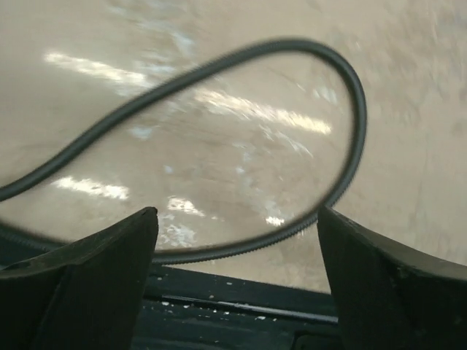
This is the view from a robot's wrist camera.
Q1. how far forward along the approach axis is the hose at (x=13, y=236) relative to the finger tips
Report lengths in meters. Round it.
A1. I'd say 0.06 meters.

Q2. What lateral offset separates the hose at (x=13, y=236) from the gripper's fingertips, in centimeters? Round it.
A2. From here, 23 centimeters left.

